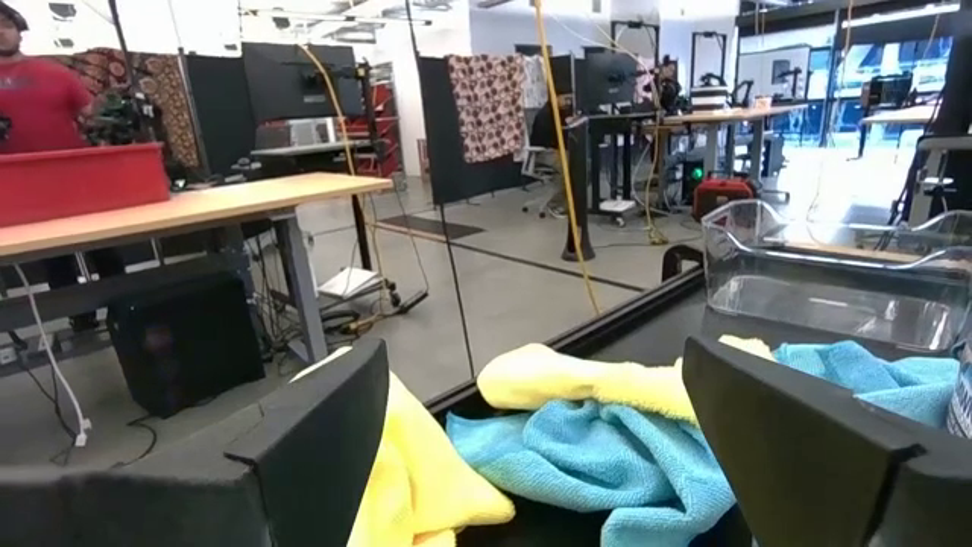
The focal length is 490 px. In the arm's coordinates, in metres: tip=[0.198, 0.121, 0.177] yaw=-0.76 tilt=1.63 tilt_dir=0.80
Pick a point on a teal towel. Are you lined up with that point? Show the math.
Teal towel: pixel (585, 456)
Spot straight below the gripper: below the picture
Gap right in the picture ≈ 0.041 m
Gap up in the picture ≈ 0.163 m
Picture right, in the arm's axes = (cos(yaw), sin(yaw)) = (cos(-0.76), sin(-0.76)) = (0.725, -0.689)
Picture up, in the arm's axes = (-sin(yaw), cos(yaw)) = (0.689, 0.725)
Move = gap right × picture right + gap up × picture up = 0.041 × (0.725, -0.689) + 0.163 × (0.689, 0.725) = (0.142, 0.090) m
New position = tip + move = (0.198, 0.121) + (0.142, 0.090) = (0.340, 0.211) m
Length of the move = √(0.142² + 0.090²) = 0.168 m
Lined up (within 0.02 m)? 0.168 ≥ 0.02, so no
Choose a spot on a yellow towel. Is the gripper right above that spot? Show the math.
Yellow towel: pixel (430, 496)
Spot straight below the gripper: below the picture
Gap right in the picture ≈ -0.053 m
Gap up in the picture ≈ 0.139 m
Picture right, in the arm's axes = (cos(yaw), sin(yaw)) = (cos(-0.76), sin(-0.76)) = (0.725, -0.689)
Picture up, in the arm's axes = (-sin(yaw), cos(yaw)) = (0.689, 0.725)
Move = gap right × picture right + gap up × picture up = -0.053 × (0.725, -0.689) + 0.139 × (0.689, 0.725) = (0.057, 0.137) m
New position = tip + move = (0.198, 0.121) + (0.057, 0.137) = (0.255, 0.258) m
Length of the move = √(0.057² + 0.137²) = 0.148 m
Lined up (within 0.02 m)? 0.148 ≥ 0.02, so no
